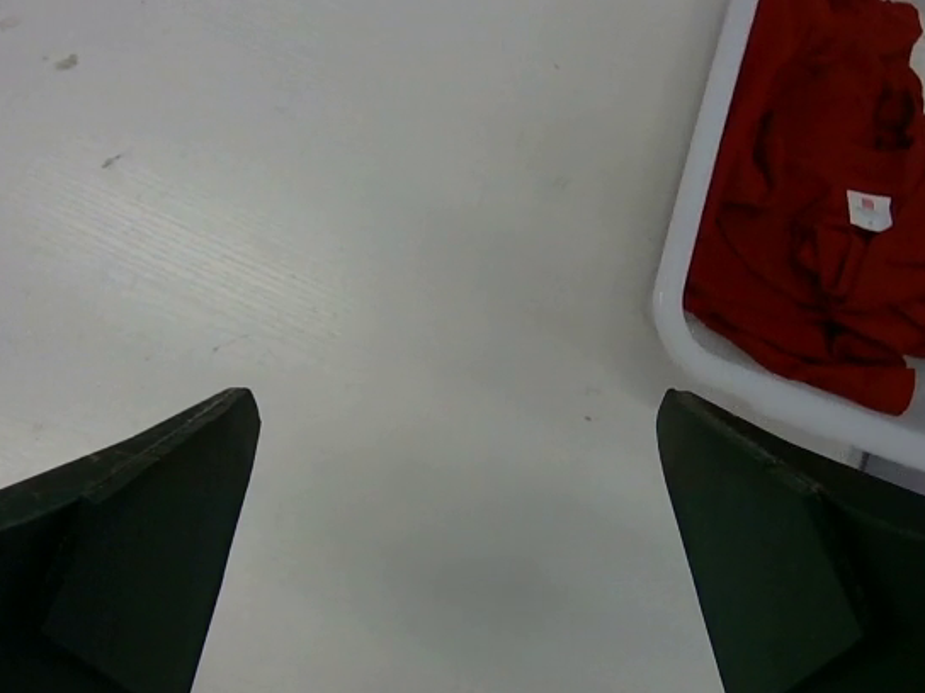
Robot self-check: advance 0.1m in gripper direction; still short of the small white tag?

Yes.

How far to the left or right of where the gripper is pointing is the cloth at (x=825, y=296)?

Right: 0.217m.

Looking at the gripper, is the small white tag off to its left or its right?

Right.

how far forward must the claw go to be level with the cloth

0.183m.

